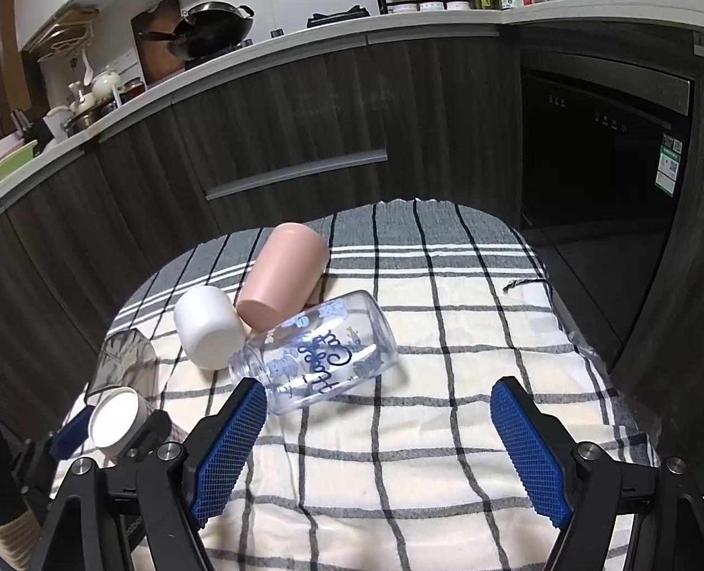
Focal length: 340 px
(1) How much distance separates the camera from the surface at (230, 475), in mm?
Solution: It's about 83 millimetres away.
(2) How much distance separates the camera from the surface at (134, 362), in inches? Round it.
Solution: 12 inches from the camera.
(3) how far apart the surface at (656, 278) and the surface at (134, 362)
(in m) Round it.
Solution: Estimated: 0.73 metres.
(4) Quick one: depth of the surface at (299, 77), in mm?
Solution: I'd say 793 millimetres.
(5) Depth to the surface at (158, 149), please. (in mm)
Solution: Roughly 906 millimetres from the viewpoint.
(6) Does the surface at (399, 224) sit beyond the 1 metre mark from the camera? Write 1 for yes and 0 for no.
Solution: 0
